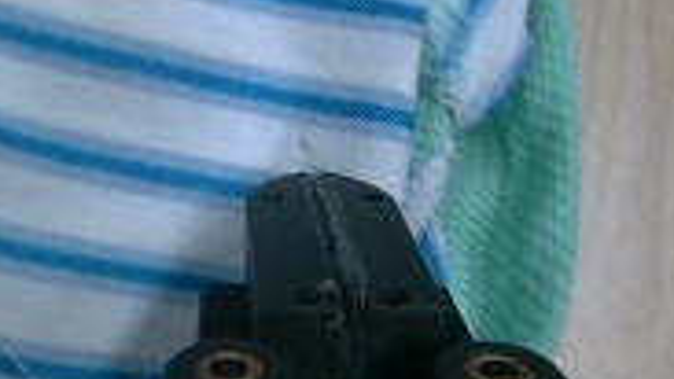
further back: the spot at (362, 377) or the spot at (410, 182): The spot at (410, 182).
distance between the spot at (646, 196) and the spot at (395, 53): 6.8 centimetres.
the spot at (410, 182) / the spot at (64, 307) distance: 5.6 centimetres.
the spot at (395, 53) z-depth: 12.2 centimetres.
